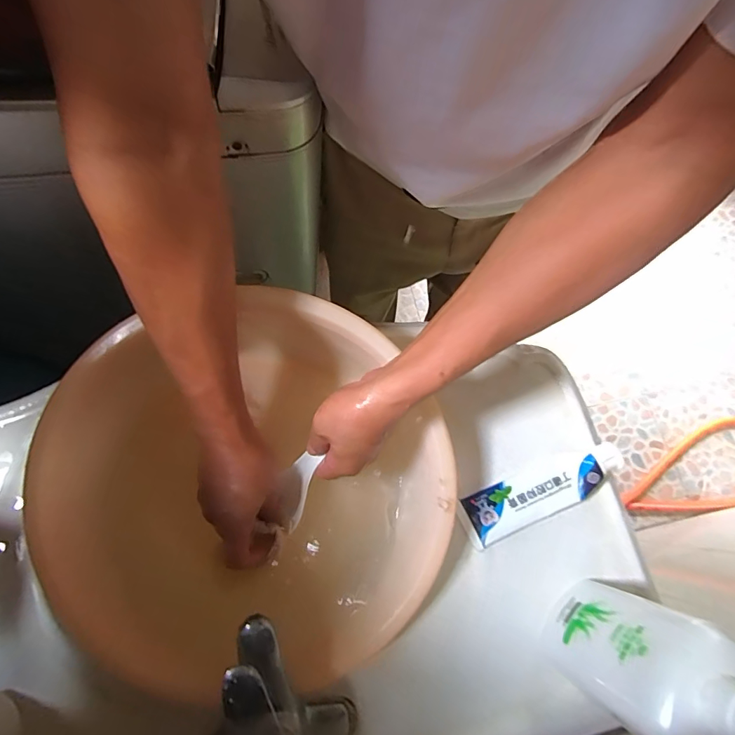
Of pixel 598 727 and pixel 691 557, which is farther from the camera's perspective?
pixel 691 557

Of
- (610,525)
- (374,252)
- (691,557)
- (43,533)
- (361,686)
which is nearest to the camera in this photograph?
(43,533)

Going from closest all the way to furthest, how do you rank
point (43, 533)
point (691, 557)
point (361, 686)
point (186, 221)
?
point (186, 221)
point (43, 533)
point (361, 686)
point (691, 557)

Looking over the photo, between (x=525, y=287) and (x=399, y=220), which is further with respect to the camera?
(x=399, y=220)

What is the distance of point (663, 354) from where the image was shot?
1.493 metres

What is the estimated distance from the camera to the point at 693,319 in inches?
61.62

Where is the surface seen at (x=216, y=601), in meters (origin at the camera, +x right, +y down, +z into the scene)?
(-0.151, 0.233, 0.425)

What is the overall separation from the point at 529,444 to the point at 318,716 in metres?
0.327

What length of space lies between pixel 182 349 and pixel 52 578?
23.9cm

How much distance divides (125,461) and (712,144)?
48.6cm

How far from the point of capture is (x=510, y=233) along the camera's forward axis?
0.304 meters

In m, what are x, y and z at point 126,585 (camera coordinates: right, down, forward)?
(-0.224, 0.202, 0.393)

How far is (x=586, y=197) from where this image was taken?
0.273 m

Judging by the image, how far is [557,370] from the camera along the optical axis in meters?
0.511

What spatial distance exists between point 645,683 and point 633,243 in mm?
290

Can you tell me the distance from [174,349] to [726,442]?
1617mm

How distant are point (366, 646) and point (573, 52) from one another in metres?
0.459

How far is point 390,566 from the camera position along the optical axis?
1.423ft

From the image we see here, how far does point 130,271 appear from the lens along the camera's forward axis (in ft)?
0.914

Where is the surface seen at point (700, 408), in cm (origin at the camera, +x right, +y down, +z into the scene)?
(102.1, 12.6, 137.5)

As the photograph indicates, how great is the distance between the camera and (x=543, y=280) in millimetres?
287

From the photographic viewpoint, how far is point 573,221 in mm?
275

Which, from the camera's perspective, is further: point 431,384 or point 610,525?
point 610,525
